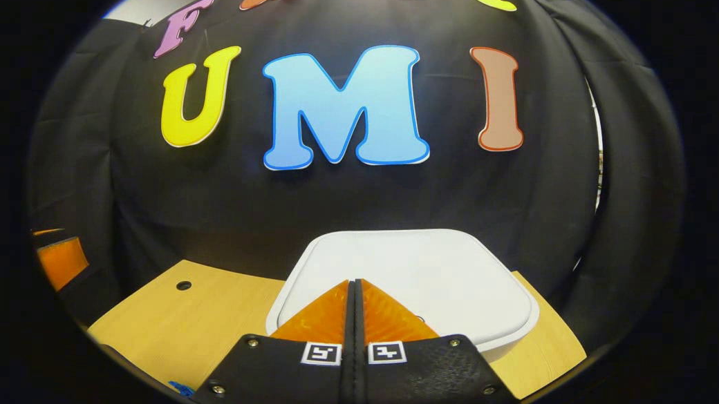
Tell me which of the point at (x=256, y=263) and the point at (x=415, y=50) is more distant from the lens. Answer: the point at (x=256, y=263)
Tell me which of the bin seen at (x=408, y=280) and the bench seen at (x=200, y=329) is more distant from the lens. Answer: the bench
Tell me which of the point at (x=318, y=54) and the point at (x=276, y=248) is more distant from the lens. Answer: the point at (x=276, y=248)
